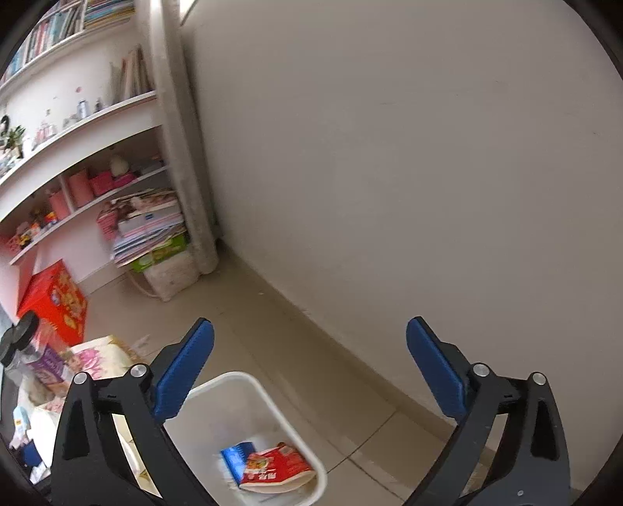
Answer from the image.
What distance separates pixel 249,305 from the camera? Measure in cm. Number only. 77.6
how far away is pixel 363,218 from the camera in this shot
Measure in cm. Number only. 34.7
Range to pixel 430,92? Measure in cm. Number only. 18.6
I'd like the distance from the camera to pixel 262,118. Measure in cm. Number only. 42.3
How far into the scene is pixel 350,175, counting from the camera? Measure in cm. Number only. 32.9
If I drew a straight line from pixel 430,92 to pixel 350,175, how long would it be? Measure in cm. Number only. 16.8
Report the depth value at pixel 125,292. Measure in cm. Number only. 86.4
